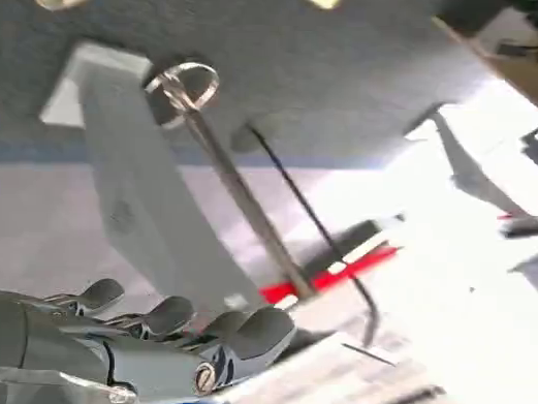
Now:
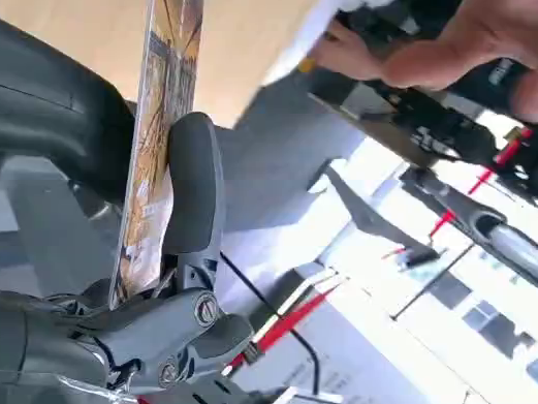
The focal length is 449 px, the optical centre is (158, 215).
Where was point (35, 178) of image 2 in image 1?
[107, 72]
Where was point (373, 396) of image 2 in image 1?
[427, 365]
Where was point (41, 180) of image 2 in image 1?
[113, 75]
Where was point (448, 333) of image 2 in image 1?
[533, 317]
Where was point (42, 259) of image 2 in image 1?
[102, 158]
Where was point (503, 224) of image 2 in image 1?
out of view
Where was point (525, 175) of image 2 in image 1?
out of view
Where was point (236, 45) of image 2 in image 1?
out of view
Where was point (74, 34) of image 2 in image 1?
out of view
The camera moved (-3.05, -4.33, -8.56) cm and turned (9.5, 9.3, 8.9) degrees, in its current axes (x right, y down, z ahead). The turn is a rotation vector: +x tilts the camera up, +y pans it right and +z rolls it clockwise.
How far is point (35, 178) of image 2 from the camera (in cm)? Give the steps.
Match in image 1: (107, 72)
Lens distortion: small
Without the rotation = (107, 72) rotated by (-9.5, -9.3, -8.9) degrees = (18, 162)
Shift in x = 18 - 35 = -17 px
Pixels from centre = 18 - 158 = -140 px
Depth = (focal length * move right - pixels from centre * move ahead) / shift = (449 * (-3.05) - (-140) * (-8.56)) / (-17) = (-1369.45 - 1198.4) / (-17) = -2567.85 / (-17) = 151.0 cm
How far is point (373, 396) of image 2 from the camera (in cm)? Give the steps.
Match in image 1: (427, 365)
Lens distortion: small
Without the rotation = (427, 365) rotated by (-9.5, -9.3, -8.9) degrees = (373, 398)
Shift in y = 398 - 396 = 2 px, too small to triangulate
Depth by eye ~ 498.8 cm
